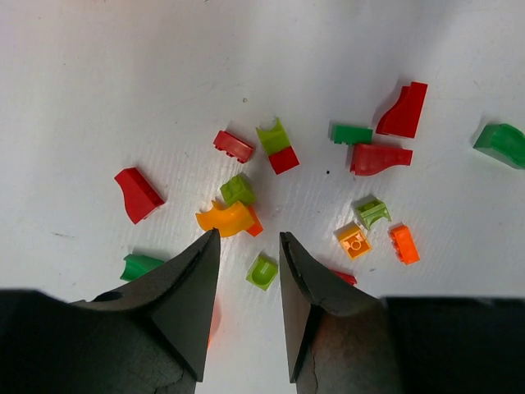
Input: Turned a quarter turn counterclockwise, would the orange curved lego at (234, 219) sit above the tiny orange plastic brick at (354, 242) in the picture?
Output: no
Input: Suppose someone rolled the tiny orange plastic brick at (354, 242) directly at the orange curved lego at (234, 219). Would it head toward the left or right of the photo?
Output: left
